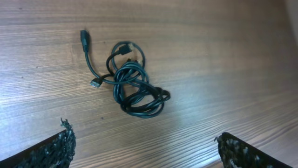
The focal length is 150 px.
What is the depth value of the dark plug near (x=84, y=38) in meters? Reply in plain English.
Answer:
Depth: 0.301 m.
Give me the depth of the smaller plug near (x=95, y=83). (in meters) Reply in plain English.
Answer:
About 0.307 m from the camera.
How far into the scene is point (x=47, y=56), counting from the camera in meters? Reply in plain English.
Answer:
The depth is 0.281 m.
Depth of point (x=19, y=78) from the viewer in meters? Reply in plain English.
Answer:
That's 0.258 m.
Camera-to-point (x=49, y=21) range in meters? Reply in plain English.
Answer:
I'd say 0.292 m.
